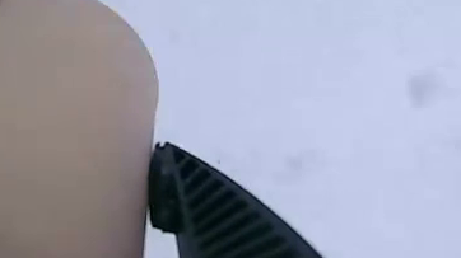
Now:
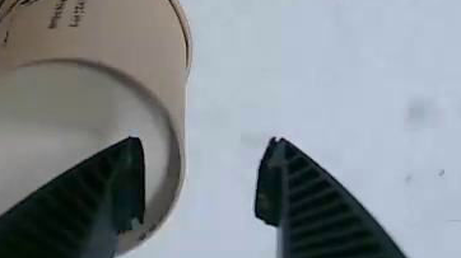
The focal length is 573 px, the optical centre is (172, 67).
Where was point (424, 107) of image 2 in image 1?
[441, 91]
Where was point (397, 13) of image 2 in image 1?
[379, 21]
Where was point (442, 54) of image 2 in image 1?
[435, 40]
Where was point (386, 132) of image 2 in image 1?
[417, 126]
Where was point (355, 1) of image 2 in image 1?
[339, 26]
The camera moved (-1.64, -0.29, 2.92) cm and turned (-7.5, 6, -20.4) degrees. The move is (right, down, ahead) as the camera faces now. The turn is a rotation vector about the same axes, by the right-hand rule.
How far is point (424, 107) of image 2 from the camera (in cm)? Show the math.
Match in image 1: (441, 91)
Lens distortion: small
With the camera's turn undone = (441, 91) rotated by (7.5, -6, 20.4) degrees = (360, 96)
Disparity in x = 360 - 424 = -64 px
Pixels from centre = 360 - 172 = 188 px
Depth = (focal length * move right - pixels from centre * move ahead) / disparity = (573 * (-1.64) - 188 * 2.92) / (-64) = (-939.72 - 548.96) / (-64) = -1488.68 / (-64) = 23.3 cm
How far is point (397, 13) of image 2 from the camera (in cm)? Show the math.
Match in image 1: (379, 21)
Lens distortion: small
With the camera's turn undone = (379, 21) rotated by (7.5, -6, 20.4) degrees = (332, 12)
Disparity in x = 332 - 397 = -65 px
Pixels from centre = 332 - 172 = 160 px
Depth = (focal length * move right - pixels from centre * move ahead) / disparity = (573 * (-1.64) - 160 * 2.92) / (-65) = (-939.72 - 467.2) / (-65) = -1406.92 / (-65) = 21.6 cm
